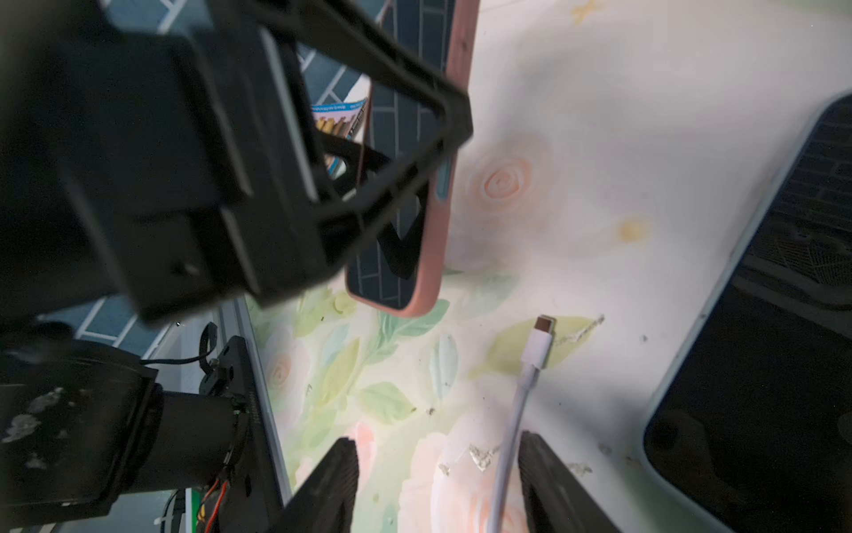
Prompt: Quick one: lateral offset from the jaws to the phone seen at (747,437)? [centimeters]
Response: Right: 9.8 centimeters

